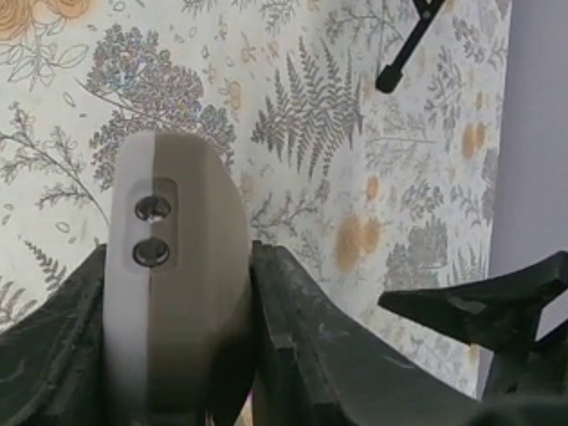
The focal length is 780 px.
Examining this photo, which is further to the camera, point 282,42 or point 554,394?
point 282,42

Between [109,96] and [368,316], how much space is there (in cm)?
35.6

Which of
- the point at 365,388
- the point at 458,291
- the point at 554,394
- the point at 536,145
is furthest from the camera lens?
the point at 536,145

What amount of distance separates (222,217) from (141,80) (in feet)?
0.95

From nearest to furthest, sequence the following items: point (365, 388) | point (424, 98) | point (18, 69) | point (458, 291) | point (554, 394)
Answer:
1. point (365, 388)
2. point (18, 69)
3. point (554, 394)
4. point (458, 291)
5. point (424, 98)

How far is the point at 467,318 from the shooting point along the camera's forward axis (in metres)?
0.48

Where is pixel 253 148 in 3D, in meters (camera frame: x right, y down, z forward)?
(-0.020, -0.040, 0.486)

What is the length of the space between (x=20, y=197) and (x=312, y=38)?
272 mm

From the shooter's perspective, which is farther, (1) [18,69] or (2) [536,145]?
(2) [536,145]

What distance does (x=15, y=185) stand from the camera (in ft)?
1.08

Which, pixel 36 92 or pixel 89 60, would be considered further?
pixel 89 60

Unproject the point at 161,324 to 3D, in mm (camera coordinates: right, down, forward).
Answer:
(-17, 15, 105)

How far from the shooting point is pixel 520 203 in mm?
944

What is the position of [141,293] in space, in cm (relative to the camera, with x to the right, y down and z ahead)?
(-2.0, 1.1, 10.7)

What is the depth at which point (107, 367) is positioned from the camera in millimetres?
100

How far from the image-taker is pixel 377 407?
76mm

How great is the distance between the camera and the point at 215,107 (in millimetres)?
449

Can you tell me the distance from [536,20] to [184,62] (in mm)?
647

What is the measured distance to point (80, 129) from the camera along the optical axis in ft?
1.18

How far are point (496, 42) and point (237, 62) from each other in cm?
52.0

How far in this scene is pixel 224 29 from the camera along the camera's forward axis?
1.472 ft

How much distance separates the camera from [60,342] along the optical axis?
94mm

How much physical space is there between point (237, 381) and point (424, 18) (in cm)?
53.8
